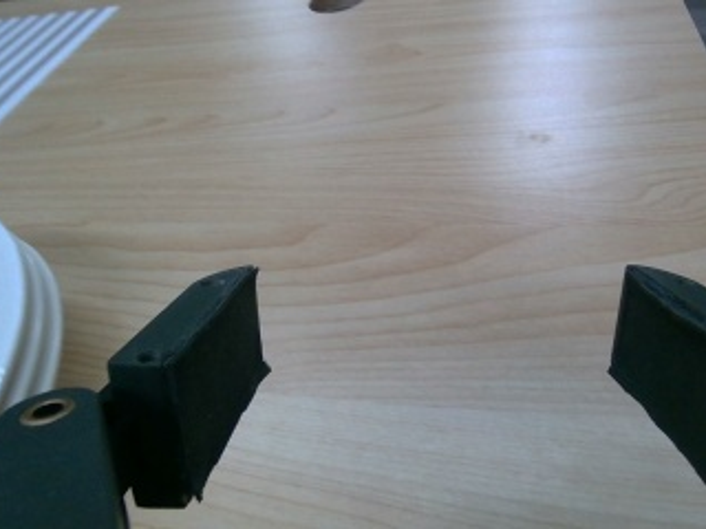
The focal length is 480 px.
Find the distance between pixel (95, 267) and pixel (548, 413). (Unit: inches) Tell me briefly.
The segment joining pixel (95, 267) and pixel (548, 413) has a length of 9 in.
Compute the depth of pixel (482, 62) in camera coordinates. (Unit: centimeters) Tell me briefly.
The range from the camera to pixel (482, 62) is 29 cm.
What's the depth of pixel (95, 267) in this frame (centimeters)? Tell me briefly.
The range from the camera to pixel (95, 267) is 25 cm.
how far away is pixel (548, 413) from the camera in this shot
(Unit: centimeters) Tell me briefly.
In this image, the depth of pixel (548, 413) is roughly 15 cm.
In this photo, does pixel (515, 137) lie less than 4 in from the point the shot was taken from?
no
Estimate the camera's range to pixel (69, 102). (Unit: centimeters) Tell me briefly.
The distance between the lens and pixel (69, 102) is 38 cm.
